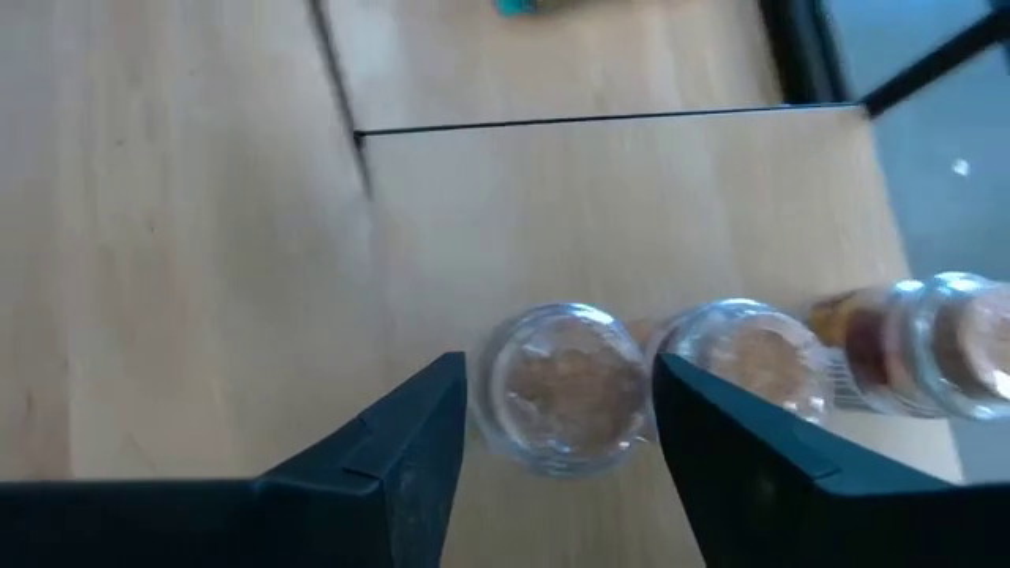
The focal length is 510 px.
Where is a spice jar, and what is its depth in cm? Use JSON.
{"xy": [562, 377], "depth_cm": 10.3}
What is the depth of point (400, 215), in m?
0.166
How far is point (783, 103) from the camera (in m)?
0.253
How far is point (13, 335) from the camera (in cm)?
18.2
